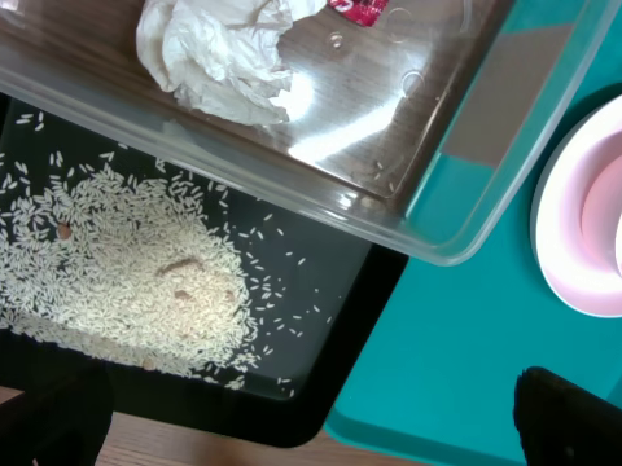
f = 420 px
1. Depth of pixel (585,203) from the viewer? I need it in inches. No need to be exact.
12 in.
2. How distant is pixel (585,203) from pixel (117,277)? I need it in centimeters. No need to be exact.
34 cm.
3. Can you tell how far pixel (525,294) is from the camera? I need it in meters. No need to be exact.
0.35 m.
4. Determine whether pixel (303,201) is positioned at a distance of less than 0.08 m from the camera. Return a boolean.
False
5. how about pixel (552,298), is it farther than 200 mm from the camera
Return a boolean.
True
